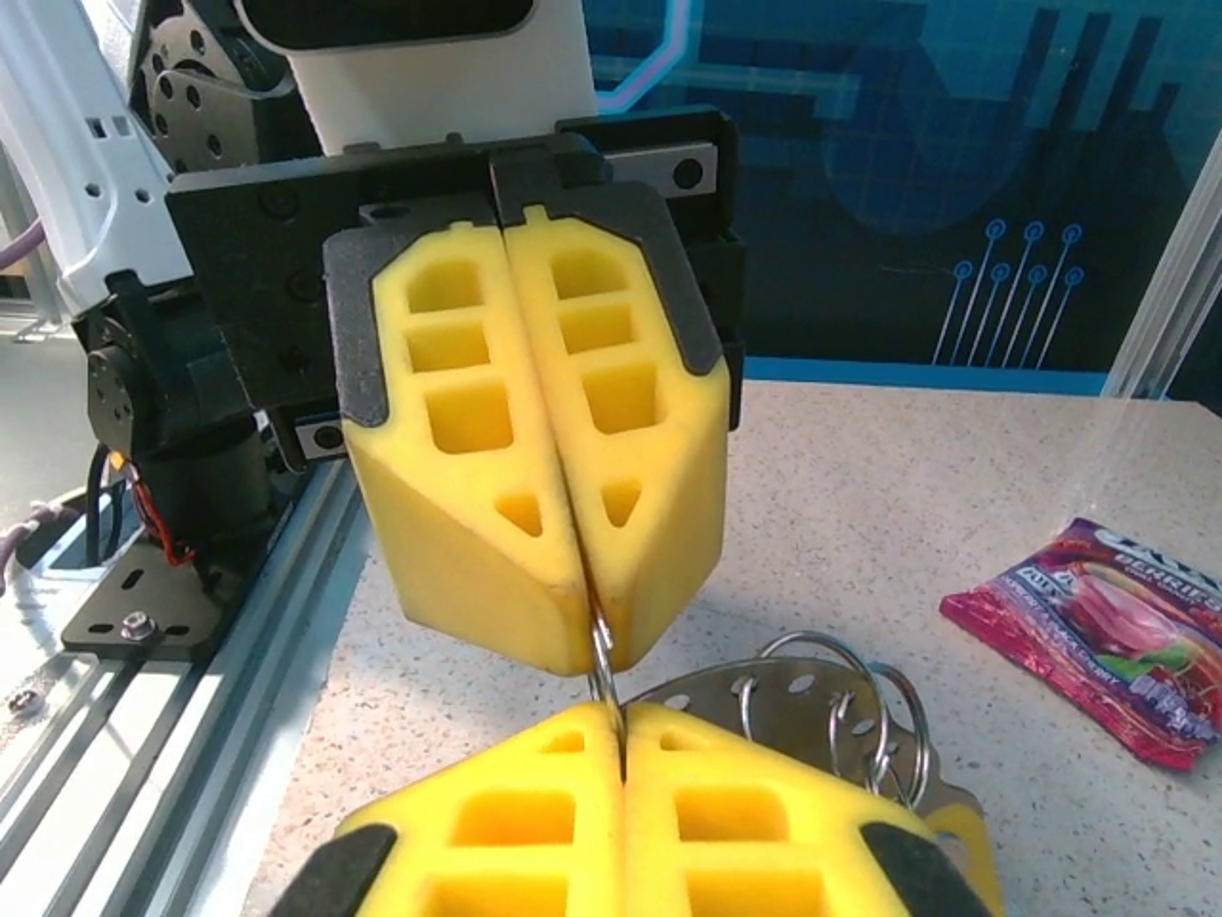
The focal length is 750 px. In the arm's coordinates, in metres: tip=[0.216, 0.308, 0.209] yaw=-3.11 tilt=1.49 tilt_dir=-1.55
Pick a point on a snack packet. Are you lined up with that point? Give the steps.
Snack packet: at (1100, 616)
Going straight down, the gripper lands at: (625, 743)
Error right in the picture ≈ 0.264 m
Error up in the picture ≈ 0.228 m
Picture right, in the arm's axes = (cos(yaw), sin(yaw)) = (cos(-3.11), sin(-3.11)) = (-1.000, -0.032)
Picture up, in the arm's axes = (-sin(yaw), cos(yaw)) = (0.032, -1.000)
Move = error right * picture right + error up * picture up = 0.264 * (-1.000, -0.032) + 0.228 * (0.032, -1.000) = (-0.257, -0.236) m
New position = tip + move = (0.216, 0.308) + (-0.257, -0.236) = (-0.041, 0.072) m
Distance to move = sqrt((-0.257)^2 + (-0.236)^2) = 0.349 m
Lined up (within 0.02 m)? 0.349 >= 0.02, so no
